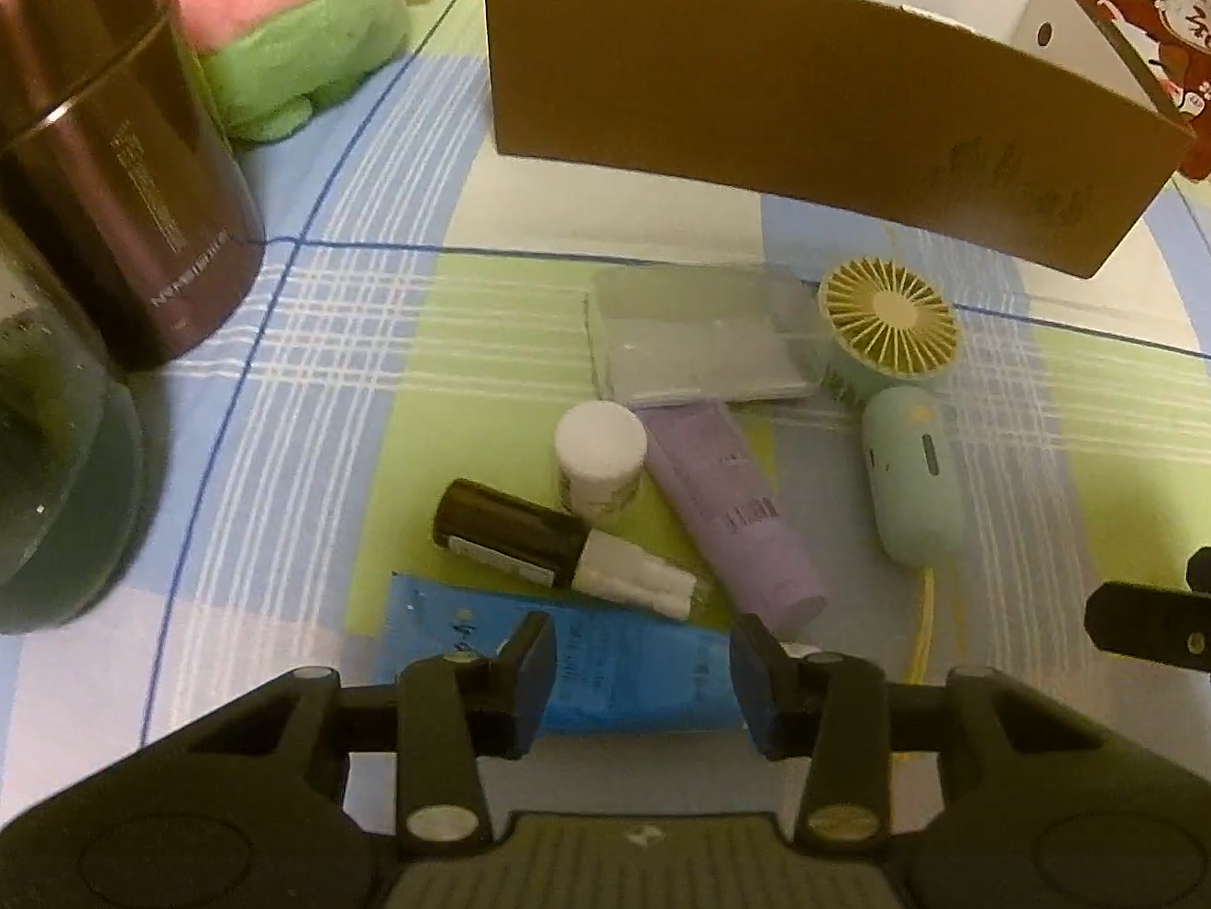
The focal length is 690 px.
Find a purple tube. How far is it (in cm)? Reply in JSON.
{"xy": [699, 461], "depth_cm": 23.2}
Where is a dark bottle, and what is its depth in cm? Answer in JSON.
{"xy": [109, 221], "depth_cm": 18.1}
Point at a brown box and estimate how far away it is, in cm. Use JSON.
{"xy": [832, 43], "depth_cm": 23.6}
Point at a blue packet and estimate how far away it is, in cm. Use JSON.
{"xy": [628, 672], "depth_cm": 19.7}
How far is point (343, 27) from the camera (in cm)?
27.5
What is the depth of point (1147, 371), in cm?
30.0
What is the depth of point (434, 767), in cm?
7.0
